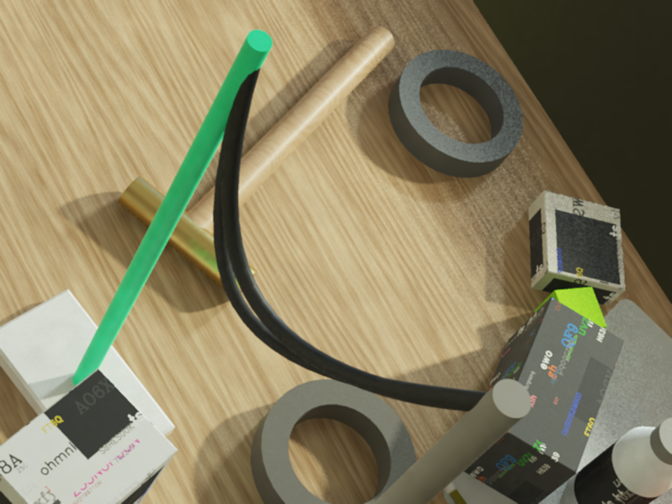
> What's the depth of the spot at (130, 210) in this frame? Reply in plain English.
113.8 cm from the camera.
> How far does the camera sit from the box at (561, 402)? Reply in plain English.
It's roughly 111.4 cm from the lens.
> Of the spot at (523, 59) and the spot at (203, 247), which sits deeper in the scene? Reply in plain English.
Farther: the spot at (523, 59)
